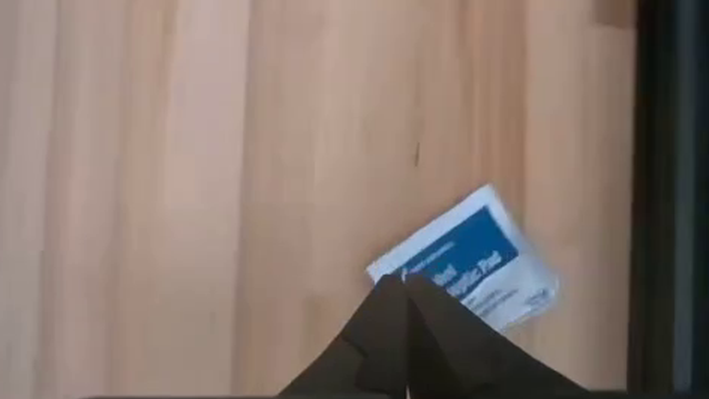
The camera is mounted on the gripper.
Query: Can you tell if pixel (412, 315) is closer to the camera than pixel (355, 18)? True or false?
Result: True
Query: Can you tell if pixel (72, 342) is closer to the camera than pixel (603, 50)? True or false?
Result: True
Query: What is the distance between the camera and pixel (616, 326) (centimetres)? Leave out the unit.
Result: 16.0
Query: Give the depth of pixel (128, 153) relative to the camera. Answer in centimetres. Leave out the unit.
Result: 14.7
